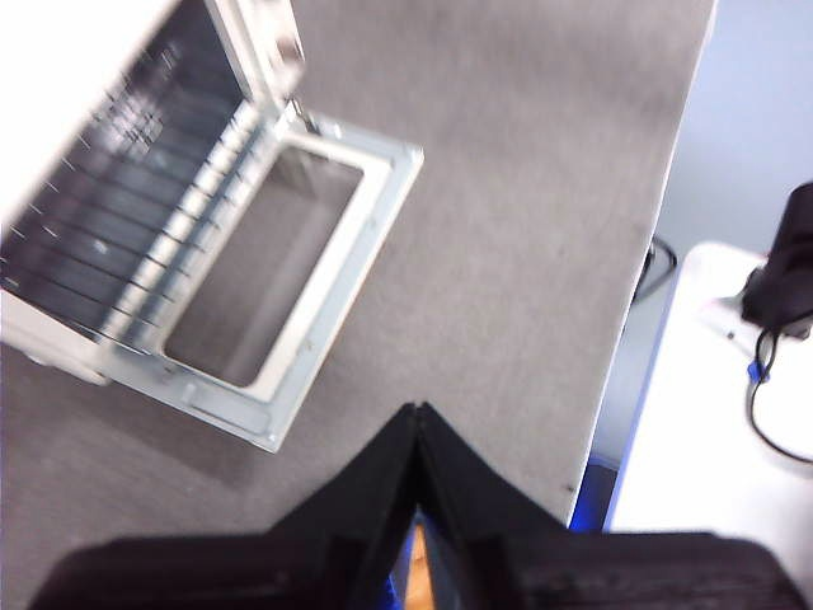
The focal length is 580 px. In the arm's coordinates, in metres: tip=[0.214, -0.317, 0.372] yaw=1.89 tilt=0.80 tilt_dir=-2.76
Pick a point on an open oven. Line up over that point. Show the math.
Open oven: at (127, 230)
Spot straight below the gripper: (446, 541)
Offset right in the picture ≈ -0.241 m
Offset up in the picture ≈ 0.220 m
Picture right, in the arm's axes = (cos(yaw), sin(yaw)) = (cos(1.89), sin(1.89)) = (-0.314, 0.949)
Picture up, in the arm's axes = (-sin(yaw), cos(yaw)) = (-0.949, -0.314)
Move = offset right × picture right + offset up × picture up = -0.241 × (-0.314, 0.949) + 0.220 × (-0.949, -0.314) = (-0.133, -0.298) m
Target = tip + move = (0.214, -0.317) + (-0.133, -0.298) = (0.081, -0.615) m
Length of the move = √((-0.133)² + (-0.298)²) = 0.326 m
Already lined up (within 0.02 m)? 0.326 ≥ 0.02, so no
